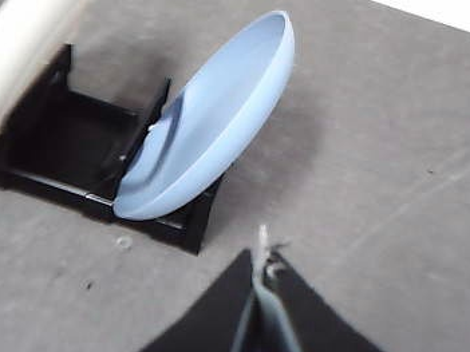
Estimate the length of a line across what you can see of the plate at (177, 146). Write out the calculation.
True span ≈ 17.8 cm
Edge pixels: (130, 219), (291, 25)
Span in the image = √((291 - 130)² + (219 - 25)²) = 252 px
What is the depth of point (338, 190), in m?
0.564
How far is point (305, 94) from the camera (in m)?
0.646
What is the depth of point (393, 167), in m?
0.599
